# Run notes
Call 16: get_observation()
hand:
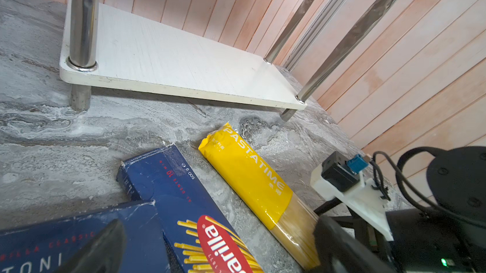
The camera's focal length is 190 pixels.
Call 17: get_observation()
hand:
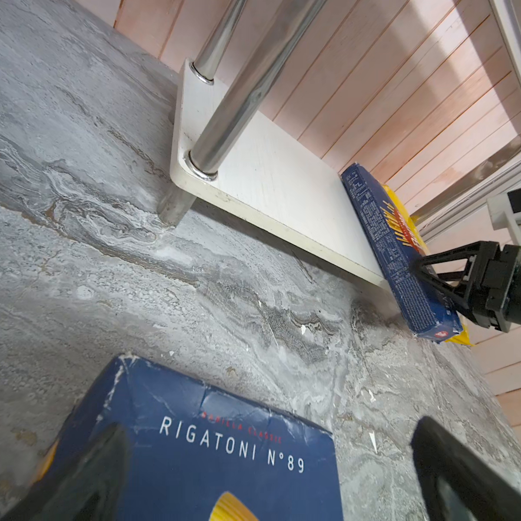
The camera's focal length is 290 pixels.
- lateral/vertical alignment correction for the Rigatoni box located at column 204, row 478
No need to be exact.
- 0.03 meters left; 0.04 meters down
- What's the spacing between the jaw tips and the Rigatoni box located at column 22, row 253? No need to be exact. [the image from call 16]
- about 0.11 meters
